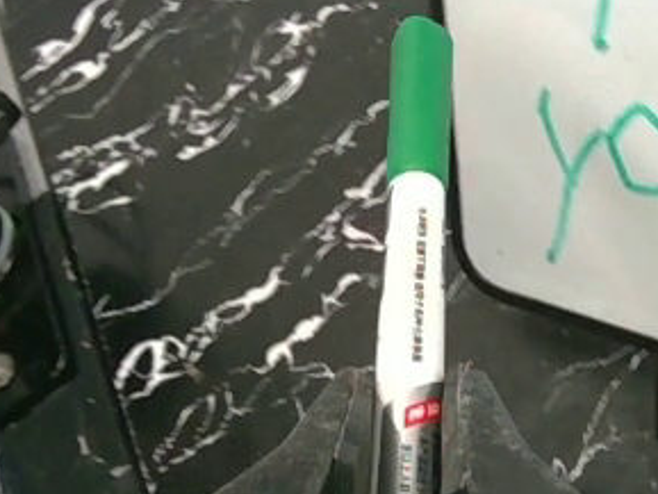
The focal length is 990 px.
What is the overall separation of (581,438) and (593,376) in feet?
0.07

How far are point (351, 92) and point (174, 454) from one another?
7.25 inches

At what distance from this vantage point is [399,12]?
0.48 metres

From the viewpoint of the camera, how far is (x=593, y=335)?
1.138 ft

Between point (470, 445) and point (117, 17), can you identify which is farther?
point (117, 17)

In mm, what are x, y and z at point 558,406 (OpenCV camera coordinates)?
(82, 56, 341)

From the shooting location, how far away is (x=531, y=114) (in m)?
0.30

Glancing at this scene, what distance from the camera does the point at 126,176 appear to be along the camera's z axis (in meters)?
0.53

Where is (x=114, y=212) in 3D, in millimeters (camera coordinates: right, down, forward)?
(-105, -17, 516)

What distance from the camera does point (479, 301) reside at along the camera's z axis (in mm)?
379

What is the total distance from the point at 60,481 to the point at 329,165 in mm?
183

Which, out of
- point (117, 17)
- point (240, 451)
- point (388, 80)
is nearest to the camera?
point (240, 451)

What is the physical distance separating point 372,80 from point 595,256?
0.19m

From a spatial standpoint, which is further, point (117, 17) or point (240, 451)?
point (117, 17)

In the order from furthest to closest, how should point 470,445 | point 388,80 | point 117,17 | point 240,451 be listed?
point 117,17
point 388,80
point 240,451
point 470,445

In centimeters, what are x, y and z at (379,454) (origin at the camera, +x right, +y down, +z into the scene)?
(0.7, 2.7, 13.0)

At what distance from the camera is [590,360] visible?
34.2 centimetres

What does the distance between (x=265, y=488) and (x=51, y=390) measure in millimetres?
397

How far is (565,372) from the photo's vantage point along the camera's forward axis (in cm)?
34.6

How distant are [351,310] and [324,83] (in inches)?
5.16

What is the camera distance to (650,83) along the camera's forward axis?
10.60 inches

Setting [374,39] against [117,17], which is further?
[117,17]

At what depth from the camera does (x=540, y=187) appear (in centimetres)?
31.4
